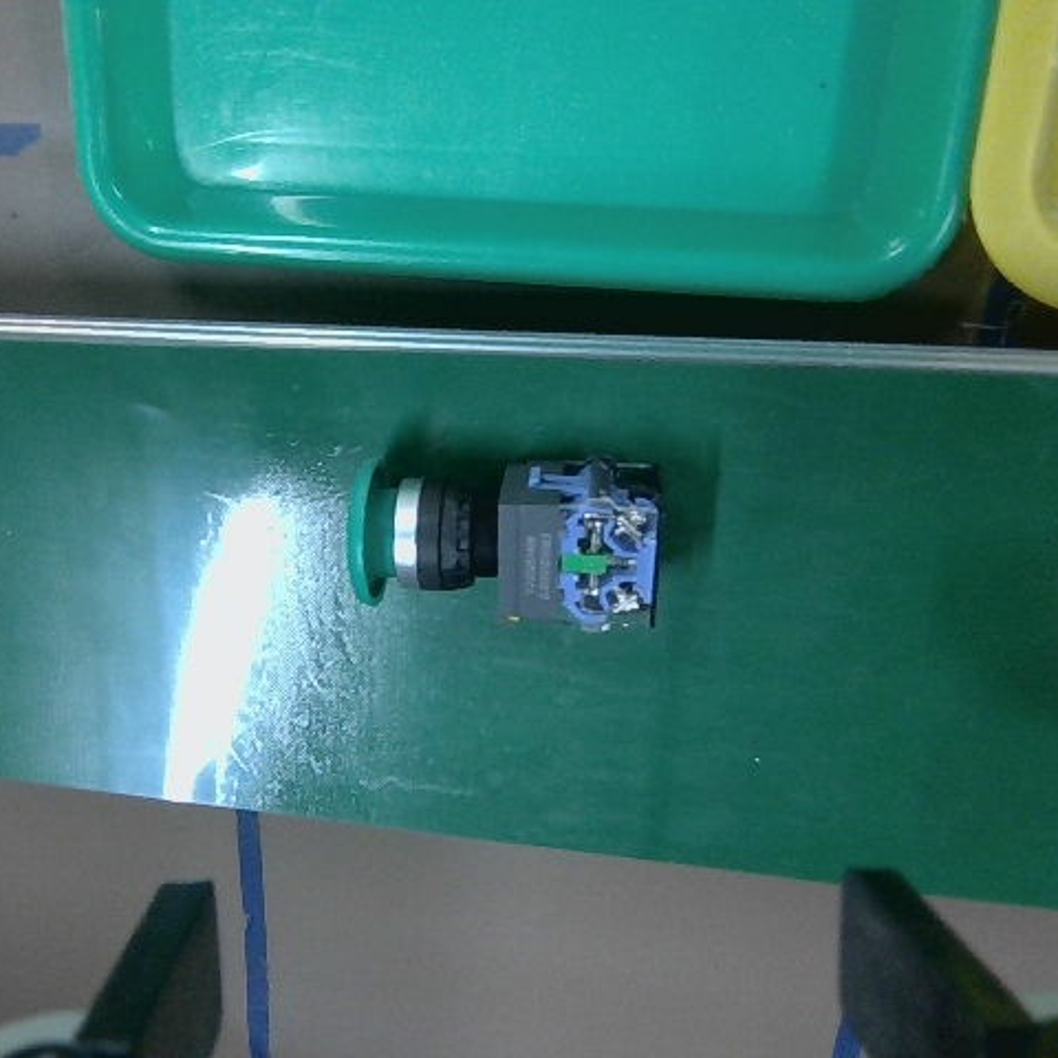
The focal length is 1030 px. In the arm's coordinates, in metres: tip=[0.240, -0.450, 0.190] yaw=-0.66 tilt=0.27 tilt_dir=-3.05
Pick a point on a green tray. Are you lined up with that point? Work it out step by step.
Green tray: at (655, 144)
Where the gripper would land: (577, 637)
Error right in the image ≈ 0.015 m
Error up in the image ≈ 0.121 m
Image right, in the arm's axes = (cos(yaw), sin(yaw)) = (cos(-0.66), sin(-0.66)) = (0.790, -0.613)
Image up, in the arm's axes = (-sin(yaw), cos(yaw)) = (0.613, 0.790)
Move = error right · image right + error up · image up = 0.015 · (0.790, -0.613) + 0.121 · (0.613, 0.790) = (0.086, 0.086) m
New position = tip + move = (0.240, -0.450) + (0.086, 0.086) = (0.326, -0.364) m
Length of the move = √(0.086² + 0.086²) = 0.122 m
Lined up (within 0.02 m)? 0.122 ≥ 0.02, so no
